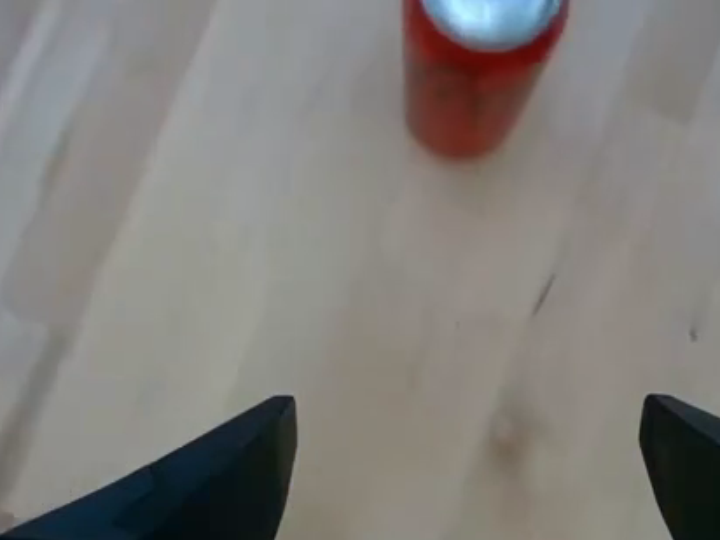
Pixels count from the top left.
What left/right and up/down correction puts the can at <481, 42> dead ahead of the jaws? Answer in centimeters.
right by 1.5 cm and up by 8.0 cm
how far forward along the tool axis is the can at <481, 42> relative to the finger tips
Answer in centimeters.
12.8 cm
